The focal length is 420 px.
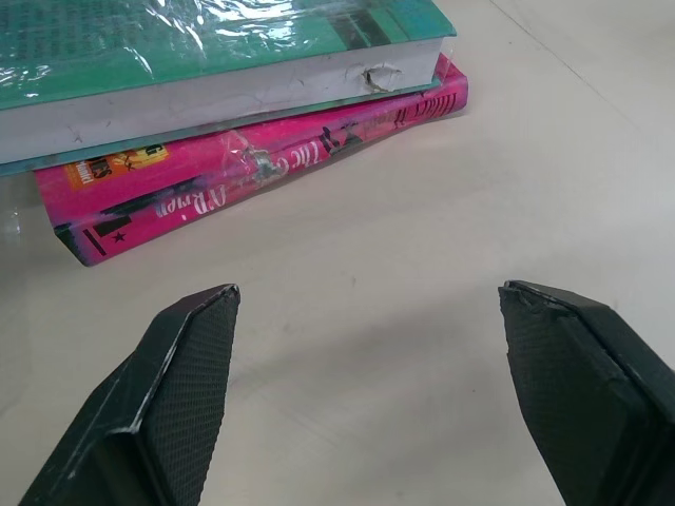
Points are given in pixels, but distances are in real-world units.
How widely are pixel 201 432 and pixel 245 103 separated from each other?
160mm

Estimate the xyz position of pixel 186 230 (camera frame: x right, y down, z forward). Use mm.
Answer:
(-67, -11, 194)

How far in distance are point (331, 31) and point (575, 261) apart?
0.519 ft

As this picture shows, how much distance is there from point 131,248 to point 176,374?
14.0 centimetres

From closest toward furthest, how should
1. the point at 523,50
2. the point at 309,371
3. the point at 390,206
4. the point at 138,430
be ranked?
the point at 138,430
the point at 309,371
the point at 390,206
the point at 523,50

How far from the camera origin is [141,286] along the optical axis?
0.578 feet

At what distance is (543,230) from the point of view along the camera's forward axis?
198 millimetres

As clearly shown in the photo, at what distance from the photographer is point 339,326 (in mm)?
168

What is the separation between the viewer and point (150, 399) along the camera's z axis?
60 millimetres

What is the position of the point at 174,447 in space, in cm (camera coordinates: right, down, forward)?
(-2.4, 3.0, 6.5)

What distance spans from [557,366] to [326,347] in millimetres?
100

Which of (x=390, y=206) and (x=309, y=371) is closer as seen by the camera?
(x=309, y=371)

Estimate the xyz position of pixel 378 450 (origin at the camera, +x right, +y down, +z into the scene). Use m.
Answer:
(0.016, 0.066, 0.140)

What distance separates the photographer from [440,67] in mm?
228

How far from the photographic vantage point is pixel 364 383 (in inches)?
6.06

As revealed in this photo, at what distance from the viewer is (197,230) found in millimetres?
194

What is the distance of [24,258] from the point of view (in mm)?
181

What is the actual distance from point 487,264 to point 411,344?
2.18 inches

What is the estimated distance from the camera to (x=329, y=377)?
15.5 centimetres

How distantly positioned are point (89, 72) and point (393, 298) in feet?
0.53

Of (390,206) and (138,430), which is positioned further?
(390,206)

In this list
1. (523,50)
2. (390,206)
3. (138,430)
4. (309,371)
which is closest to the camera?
(138,430)

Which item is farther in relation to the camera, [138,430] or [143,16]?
[143,16]
